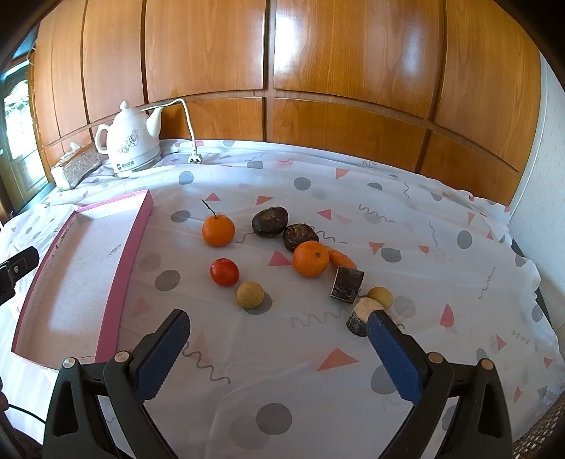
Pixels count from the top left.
depth from camera for the spot at pixel (104, 325)
Use centimeters.
The spot at pixel (104, 325) has a depth from the camera of 13.8 cm.
How far is the spot at pixel (318, 101) to the spot at pixel (104, 325)? Use centimeters.
In the real scene, the spot at pixel (318, 101) and the spot at pixel (104, 325) are separated by 52.7 cm, point to point.
How far does the camera sit from the spot at pixel (428, 101)? Use centimeters.
By my estimate, the spot at pixel (428, 101) is 31.2 cm from the camera.
Which object lies further away from the lens, the spot at pixel (332, 420) or the spot at pixel (125, 93)?
Of the spot at pixel (332, 420) and the spot at pixel (125, 93), the more distant from the viewpoint is the spot at pixel (125, 93).
Does the gap between the lens and the spot at pixel (318, 101) exceed 30 cm? Return a boolean.
true
